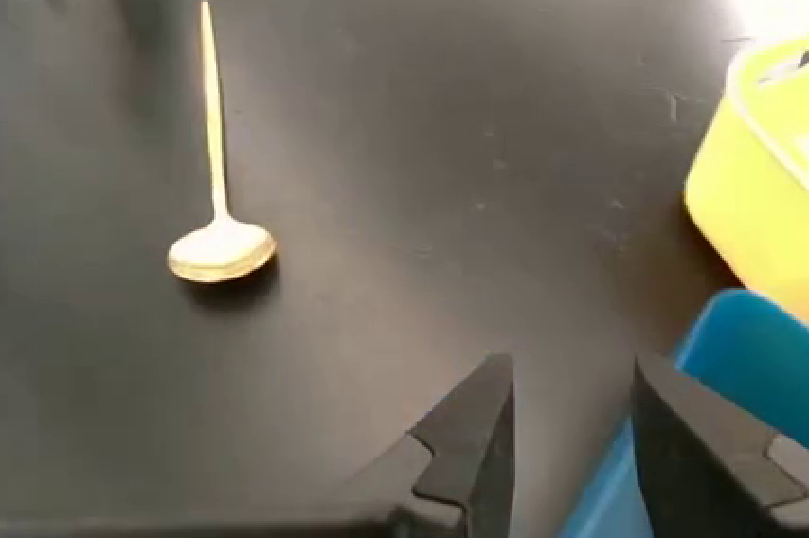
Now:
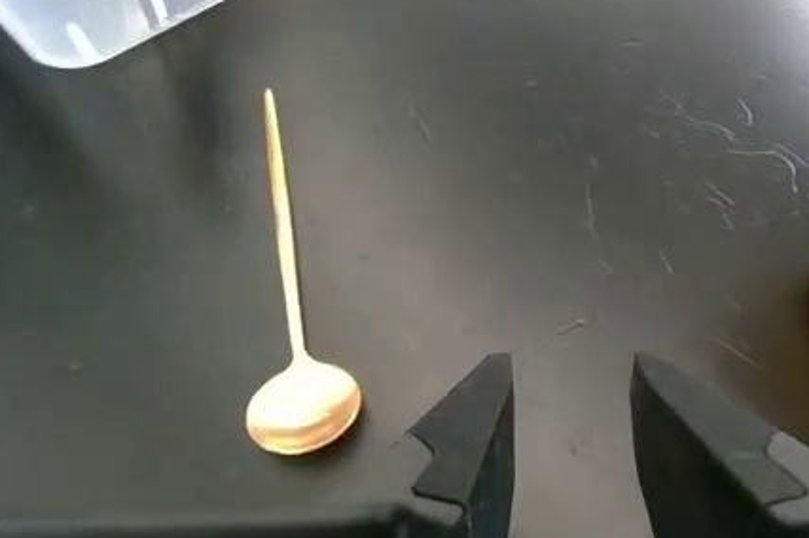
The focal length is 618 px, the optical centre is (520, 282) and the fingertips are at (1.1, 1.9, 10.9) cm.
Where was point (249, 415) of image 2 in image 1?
[170, 254]
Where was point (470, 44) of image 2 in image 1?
out of view
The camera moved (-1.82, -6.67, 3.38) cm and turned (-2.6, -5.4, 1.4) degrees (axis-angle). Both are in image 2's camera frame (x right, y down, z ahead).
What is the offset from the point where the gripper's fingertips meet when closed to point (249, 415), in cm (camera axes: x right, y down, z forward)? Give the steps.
Same point in image 1: (170, 254)
Lens distortion: small
Corrected for the turn = (170, 254) rotated by (2.6, 5.4, -1.4) degrees = (242, 235)
Parallax in y = 235 - 415 = -180 px
Pixels from centre = 235 - 282 = -47 px
Depth = (focal length * move down - pixels from centre * move ahead) / parallax = (618 * (-6.67) - (-47) * 3.38) / (-180) = (-4122.06 - (-158.86)) / (-180) = -3963.2 / (-180) = 22.0 cm
Right of the camera = (x - centre x) * depth / focal length = (249 - 520) * 22.0 / 618 = -9.6 cm
Down from the camera = (y - centre y) * depth / focal length = (415 - 282) * 22.0 / 618 = 4.7 cm
From the fingertips = (right, down, depth) - fingertips = (-9.6, 4.7, 22.0) - (1.1, 1.9, 10.9) = (-10.7, 2.8, 11.1) cm
Between the fingers? no
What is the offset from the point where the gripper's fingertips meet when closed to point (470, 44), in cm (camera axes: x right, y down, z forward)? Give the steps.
Same point in image 1: out of view, so can't triangulate
Depth by eye ~ 32.8 cm
Right of the camera = (x - centre x) * depth / focal length = (470 - 520) * 32.8 / 618 = -2.7 cm
Down from the camera = (y - centre y) * depth / focal length = (44 - 282) * 32.8 / 618 = -12.6 cm
From the fingertips = (right, down, depth) - fingertips = (-2.7, -12.6, 32.8) - (1.1, 1.9, 10.9) = (-3.8, -14.5, 21.9) cm
Between the fingers? no
